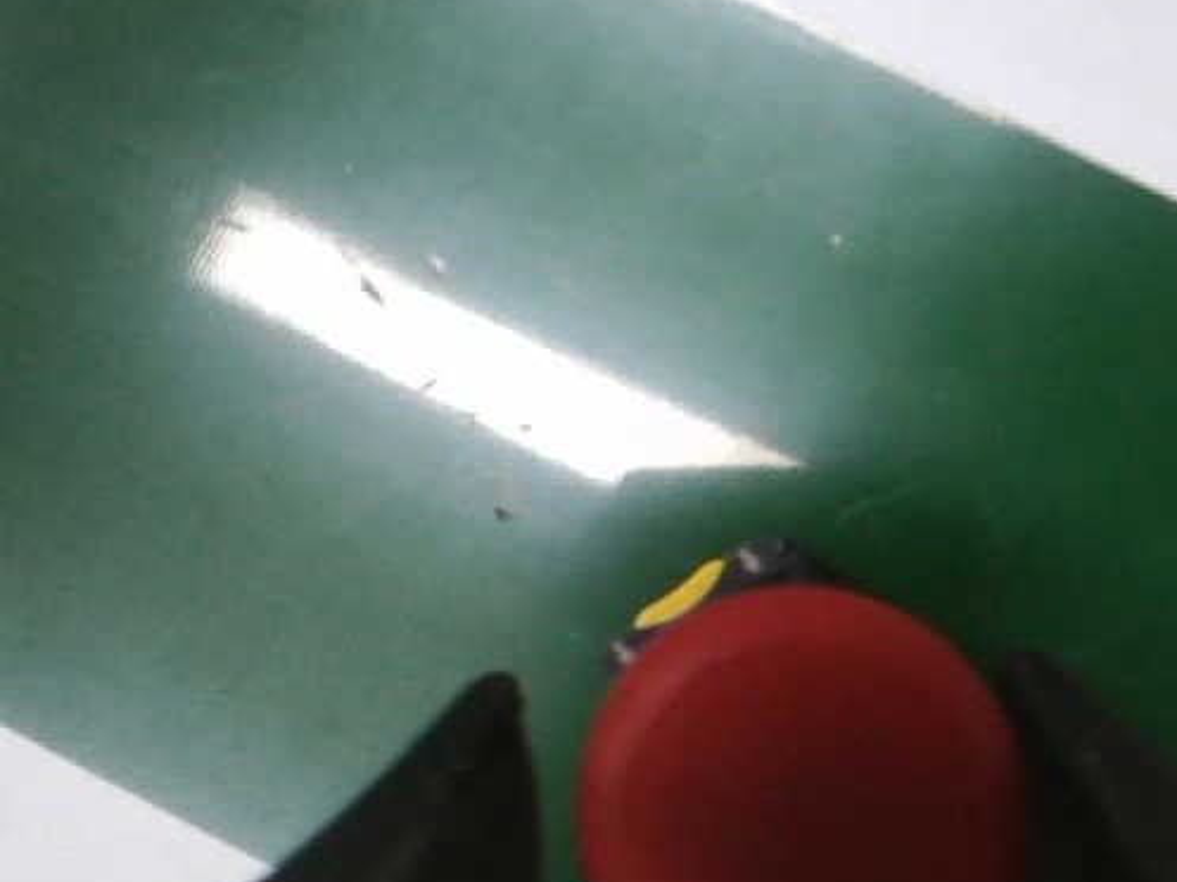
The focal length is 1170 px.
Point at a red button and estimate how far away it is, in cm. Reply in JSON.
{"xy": [803, 823], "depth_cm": 9.7}
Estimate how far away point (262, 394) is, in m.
0.172
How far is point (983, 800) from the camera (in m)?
0.098
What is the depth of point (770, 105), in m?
0.175
